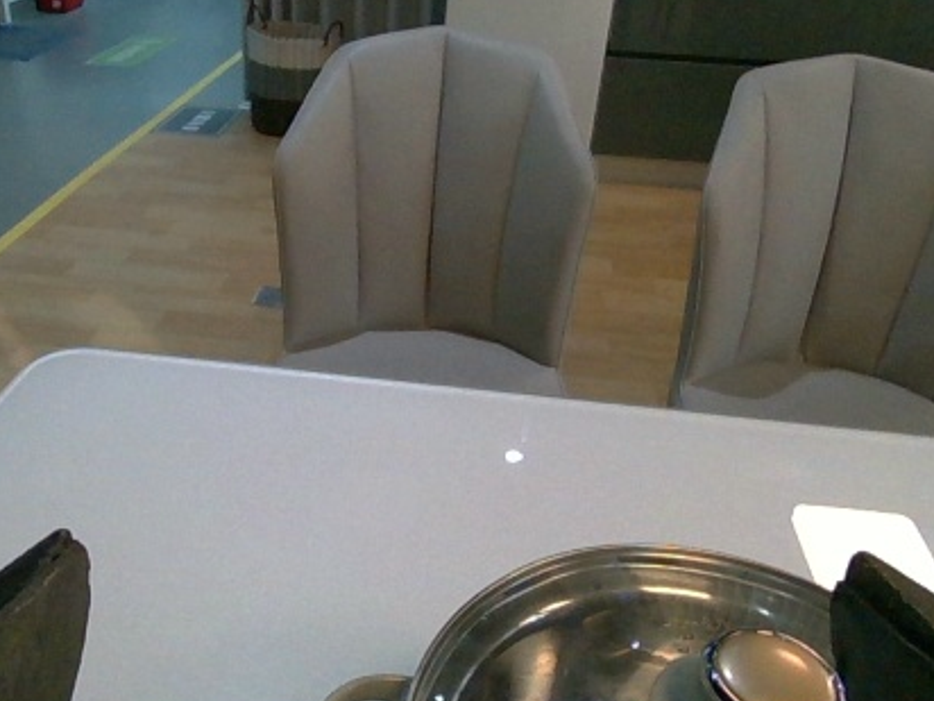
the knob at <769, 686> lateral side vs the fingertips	right
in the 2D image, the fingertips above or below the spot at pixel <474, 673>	above
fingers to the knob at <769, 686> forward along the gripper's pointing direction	12.7 cm
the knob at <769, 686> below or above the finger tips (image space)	below
